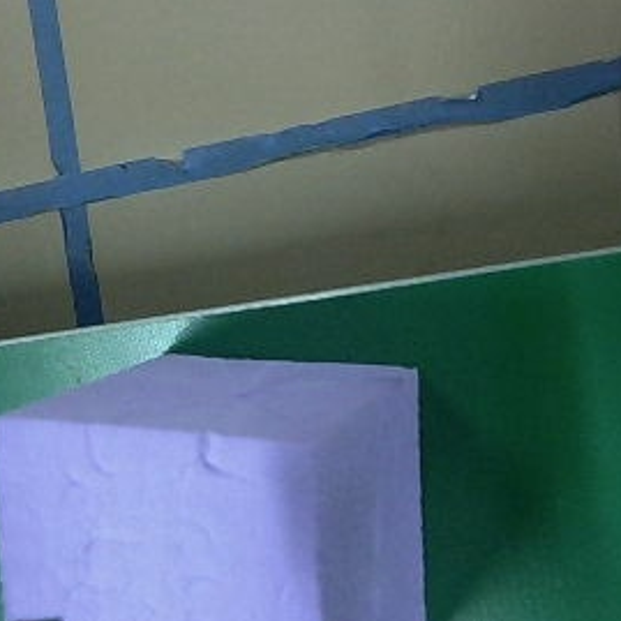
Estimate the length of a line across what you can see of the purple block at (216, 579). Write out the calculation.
True span ≈ 8.1 cm
Edge pixels: (3, 579), (421, 579)
Span in the image = 421 − 3 = 418 px
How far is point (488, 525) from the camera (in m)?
0.214
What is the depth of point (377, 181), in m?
0.298
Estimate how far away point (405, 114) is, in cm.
29.4
